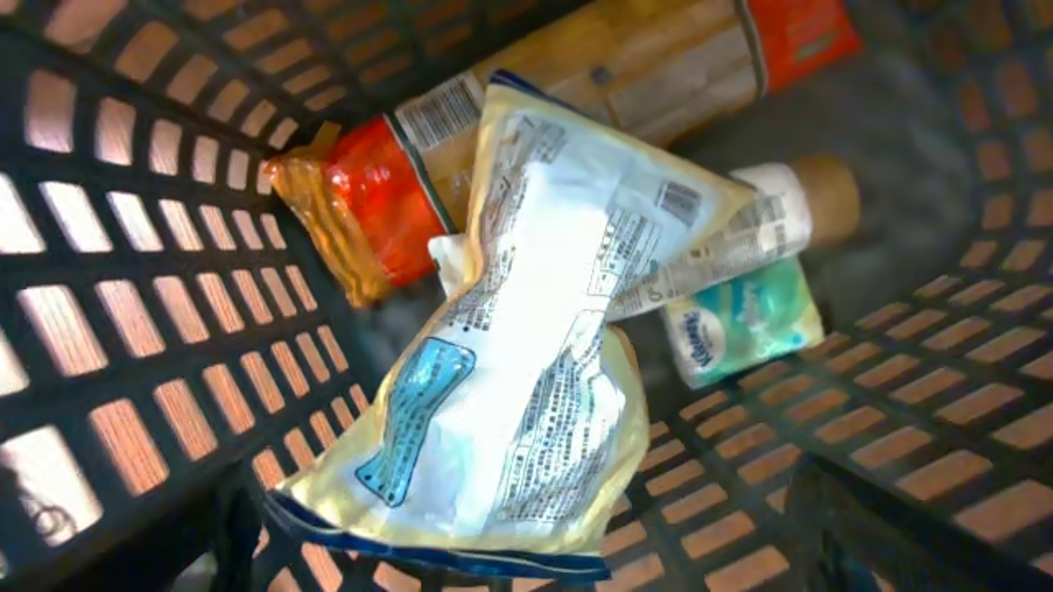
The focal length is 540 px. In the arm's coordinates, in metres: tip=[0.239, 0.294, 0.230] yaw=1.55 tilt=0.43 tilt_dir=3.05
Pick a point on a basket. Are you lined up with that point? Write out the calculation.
Basket: pixel (194, 362)
Going straight down, the gripper lands at: (517, 390)
Offset right in the picture ~ -0.111 m
Offset up in the picture ~ 0.009 m
Picture right, in the arm's axes = (cos(yaw), sin(yaw)) = (cos(1.55), sin(1.55)) = (0.021, 1.000)
Picture up, in the arm's axes = (-sin(yaw), cos(yaw)) = (-1.000, 0.021)
Move = offset right * picture right + offset up * picture up = -0.111 * (0.021, 1.000) + 0.009 * (-1.000, 0.021) = (-0.011, -0.111) m
Goal = tip + move = (0.239, 0.294) + (-0.011, -0.111) = (0.228, 0.183) m
Distance to move = sqrt((-0.011)**2 + (-0.111)**2) = 0.112 m
Lined up (within 0.02 m)? 0.112 >= 0.02, so no
